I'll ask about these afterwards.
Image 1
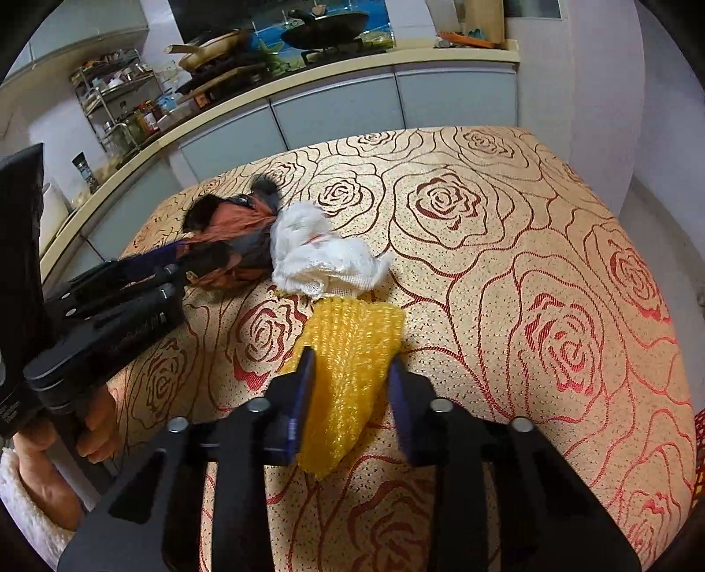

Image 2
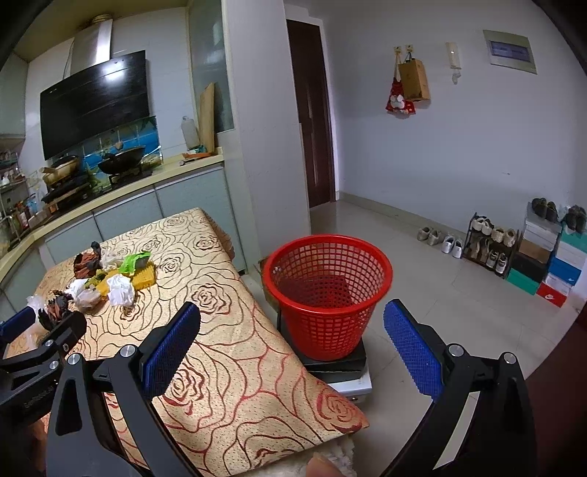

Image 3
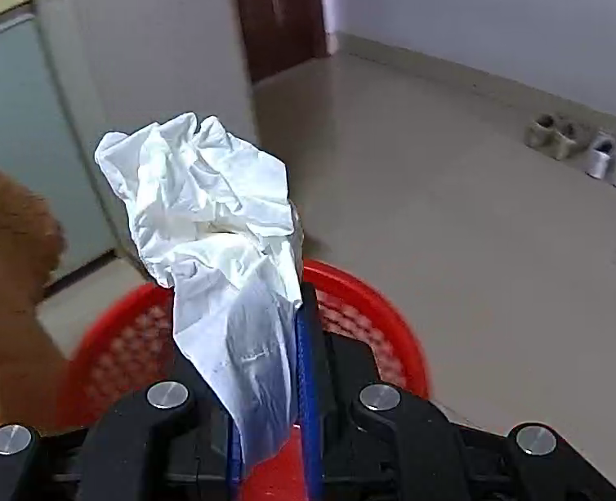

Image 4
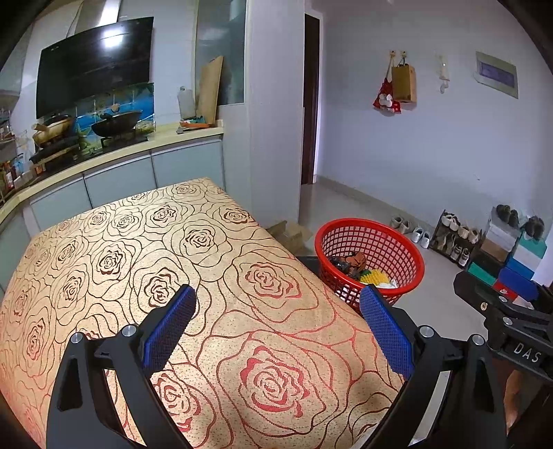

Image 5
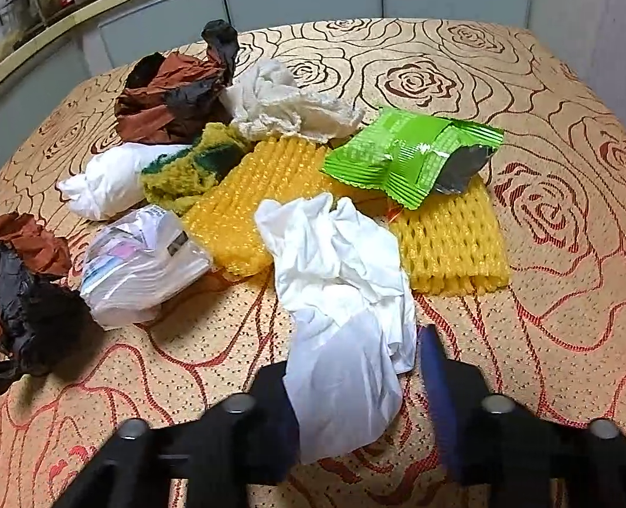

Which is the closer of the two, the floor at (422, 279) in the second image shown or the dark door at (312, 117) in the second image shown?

The floor.

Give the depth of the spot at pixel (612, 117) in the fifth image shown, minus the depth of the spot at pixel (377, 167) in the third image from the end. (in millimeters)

-1366 millimeters.

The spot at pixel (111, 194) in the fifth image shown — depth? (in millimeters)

178 millimeters.

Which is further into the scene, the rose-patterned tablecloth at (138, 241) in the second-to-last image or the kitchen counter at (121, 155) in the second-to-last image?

The kitchen counter.

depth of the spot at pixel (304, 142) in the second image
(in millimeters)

2059 millimeters.

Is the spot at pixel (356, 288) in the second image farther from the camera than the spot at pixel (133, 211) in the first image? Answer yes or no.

No.

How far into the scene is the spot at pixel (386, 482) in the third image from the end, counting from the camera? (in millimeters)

72 millimeters.

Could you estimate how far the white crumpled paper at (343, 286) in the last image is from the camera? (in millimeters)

115 millimeters.

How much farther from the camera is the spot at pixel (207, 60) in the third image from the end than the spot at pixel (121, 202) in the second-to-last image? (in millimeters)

435 millimeters.

